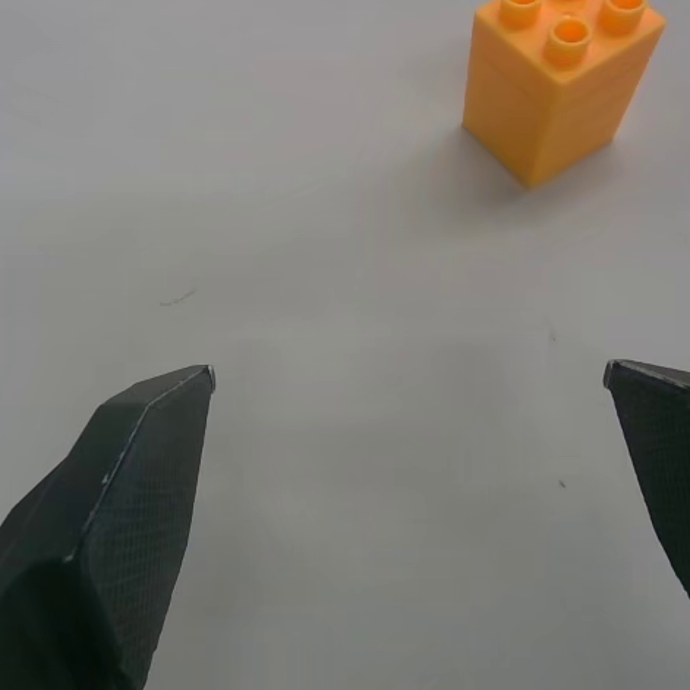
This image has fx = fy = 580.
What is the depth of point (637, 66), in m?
0.132
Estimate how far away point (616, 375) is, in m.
0.099
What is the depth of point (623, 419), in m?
0.095
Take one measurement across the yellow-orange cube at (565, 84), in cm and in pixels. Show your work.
Physical size: about 4.0 cm
Opposite edges: (468, 74), (633, 92)
Apparent size = sqrt((633 - 468)^2 + (92 - 74)^2) = 166 px
